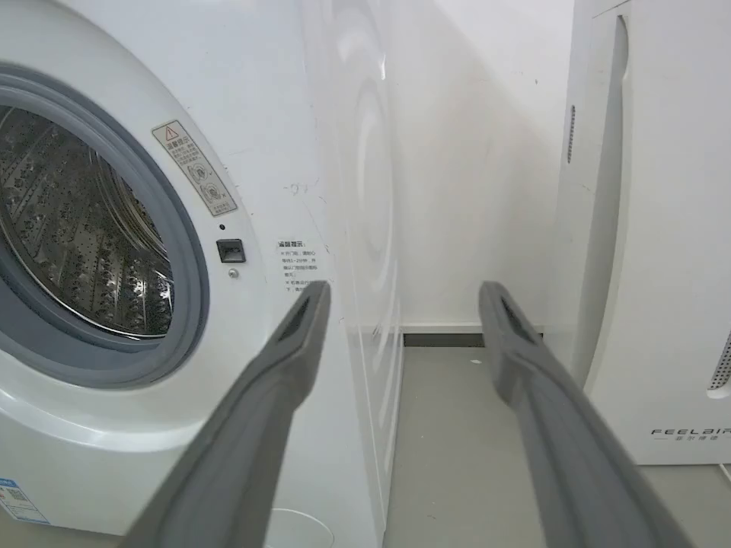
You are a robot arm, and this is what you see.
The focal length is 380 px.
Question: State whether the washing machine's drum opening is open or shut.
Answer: The drum opening is open.

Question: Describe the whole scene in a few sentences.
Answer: A white front-loading washing machine stands on the left, with its metal drum visible and warning labels on its front. Another white appliance with a curved panel and FEELAIR lettering is on the right, with a white wall and grey floor between them. Two blurry grey gripper fingers extend into the view from the bottom.

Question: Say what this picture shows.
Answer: A gripper's two grey fingers reach toward a gap between a white front-loading washing machine and another white appliance.

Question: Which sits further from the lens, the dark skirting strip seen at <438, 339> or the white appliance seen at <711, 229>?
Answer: dark skirting strip

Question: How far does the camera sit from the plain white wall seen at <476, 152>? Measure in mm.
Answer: 734

